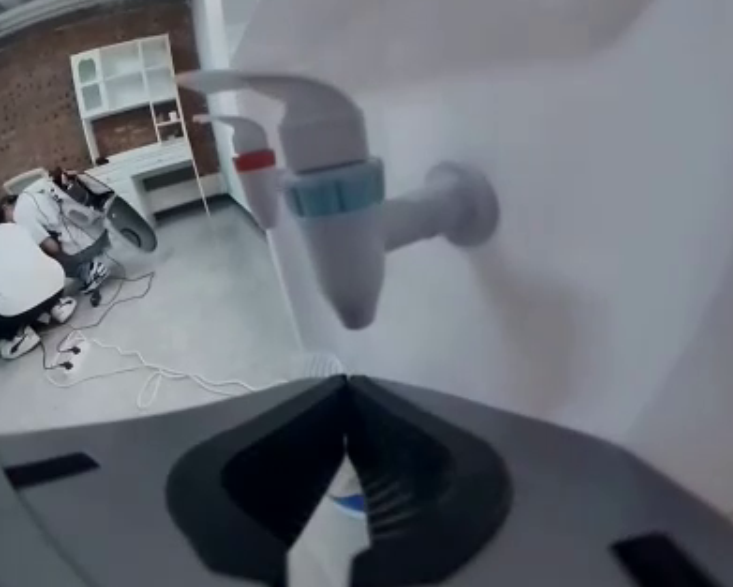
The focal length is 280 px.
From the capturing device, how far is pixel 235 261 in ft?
5.294

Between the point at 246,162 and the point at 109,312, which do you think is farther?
the point at 109,312

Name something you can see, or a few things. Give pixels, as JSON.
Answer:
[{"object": "blue tap", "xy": [334, 205]}]

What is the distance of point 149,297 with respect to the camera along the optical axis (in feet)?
4.422

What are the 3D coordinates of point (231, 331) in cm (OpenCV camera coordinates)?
(-55.4, 16.8, 112.1)

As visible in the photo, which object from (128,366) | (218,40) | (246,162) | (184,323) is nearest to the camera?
(246,162)

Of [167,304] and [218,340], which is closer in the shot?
[218,340]

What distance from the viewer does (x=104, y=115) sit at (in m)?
1.746

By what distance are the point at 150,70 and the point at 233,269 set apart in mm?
2331

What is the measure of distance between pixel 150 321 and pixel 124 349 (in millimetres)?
200

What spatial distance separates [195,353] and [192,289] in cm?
52.7

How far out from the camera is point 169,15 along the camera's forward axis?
5.315 feet

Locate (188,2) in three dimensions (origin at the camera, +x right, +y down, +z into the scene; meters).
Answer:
(-1.828, -2.848, 1.633)

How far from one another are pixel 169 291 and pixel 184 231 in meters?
1.074

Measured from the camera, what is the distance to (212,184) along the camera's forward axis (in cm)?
273.4

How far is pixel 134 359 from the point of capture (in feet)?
3.204

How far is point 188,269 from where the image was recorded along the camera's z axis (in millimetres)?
1593

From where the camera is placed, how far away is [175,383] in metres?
0.897
